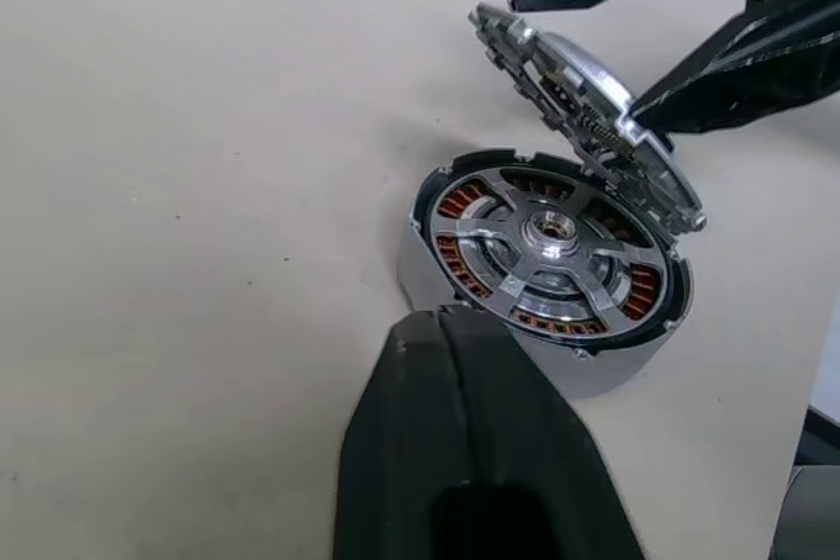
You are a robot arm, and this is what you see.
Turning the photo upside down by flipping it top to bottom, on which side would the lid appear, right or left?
right
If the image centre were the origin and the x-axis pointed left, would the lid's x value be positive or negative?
negative
